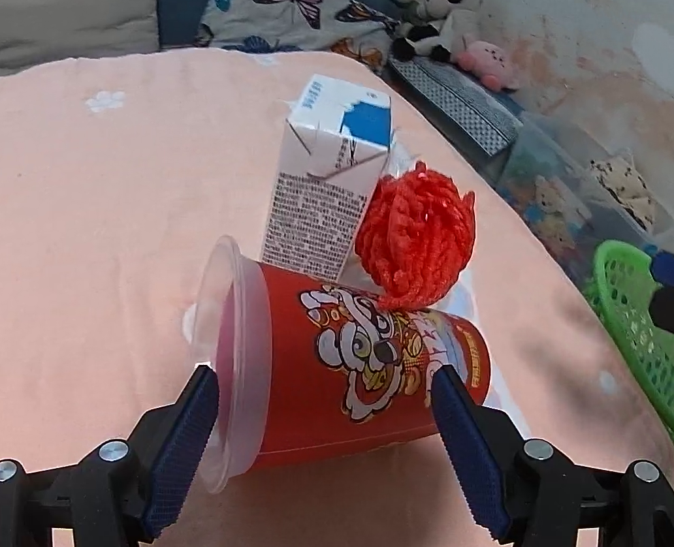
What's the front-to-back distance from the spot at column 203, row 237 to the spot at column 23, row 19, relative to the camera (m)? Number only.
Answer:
0.368
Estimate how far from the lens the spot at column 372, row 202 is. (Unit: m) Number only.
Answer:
0.172
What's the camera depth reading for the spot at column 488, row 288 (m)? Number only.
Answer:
0.278
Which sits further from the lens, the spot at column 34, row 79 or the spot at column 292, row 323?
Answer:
spot at column 34, row 79
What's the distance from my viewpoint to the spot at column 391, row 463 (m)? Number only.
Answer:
0.173
